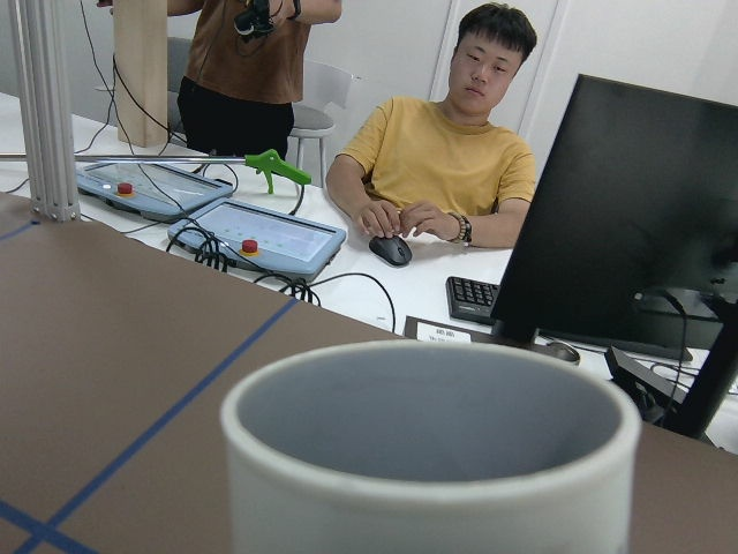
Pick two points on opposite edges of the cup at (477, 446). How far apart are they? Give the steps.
Real size ≈ 8.1 cm
Edge pixels: (227, 446), (635, 446)
Size in the image = 635 - 227 = 408 px
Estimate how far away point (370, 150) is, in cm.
146.4
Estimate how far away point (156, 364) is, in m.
0.568
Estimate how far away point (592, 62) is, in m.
2.185
